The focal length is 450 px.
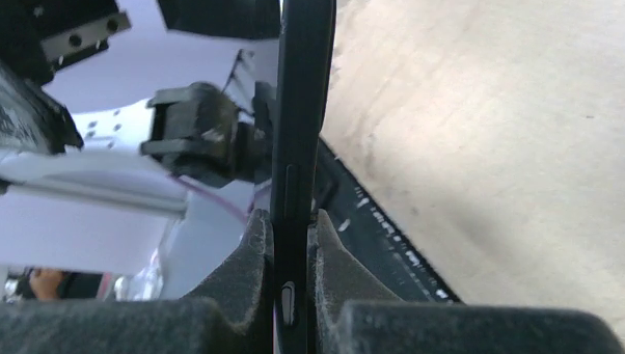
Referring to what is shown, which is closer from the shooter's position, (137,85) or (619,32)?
(619,32)

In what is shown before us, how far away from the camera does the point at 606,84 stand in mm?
233

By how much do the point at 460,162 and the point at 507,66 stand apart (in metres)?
0.067

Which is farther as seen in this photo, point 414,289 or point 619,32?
point 414,289

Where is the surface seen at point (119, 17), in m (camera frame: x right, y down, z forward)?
(-0.093, -0.077, 0.212)

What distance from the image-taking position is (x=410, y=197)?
1.110 ft

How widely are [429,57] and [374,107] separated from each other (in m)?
0.067

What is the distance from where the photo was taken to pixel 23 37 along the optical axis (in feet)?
0.577

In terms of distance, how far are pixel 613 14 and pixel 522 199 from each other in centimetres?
10.7

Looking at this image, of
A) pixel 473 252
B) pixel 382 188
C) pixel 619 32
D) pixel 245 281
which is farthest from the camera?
pixel 382 188

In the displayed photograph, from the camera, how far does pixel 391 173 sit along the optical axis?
1.182 ft

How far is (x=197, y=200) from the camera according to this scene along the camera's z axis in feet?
2.448

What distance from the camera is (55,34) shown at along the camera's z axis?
7.61 inches

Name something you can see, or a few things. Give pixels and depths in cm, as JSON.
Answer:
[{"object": "phone", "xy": [302, 72], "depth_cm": 9.5}]

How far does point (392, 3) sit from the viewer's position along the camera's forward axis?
401 millimetres

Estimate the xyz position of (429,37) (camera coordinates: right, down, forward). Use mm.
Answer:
(91, -109, 353)

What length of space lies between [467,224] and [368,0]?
0.255m

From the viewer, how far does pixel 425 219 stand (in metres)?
0.322
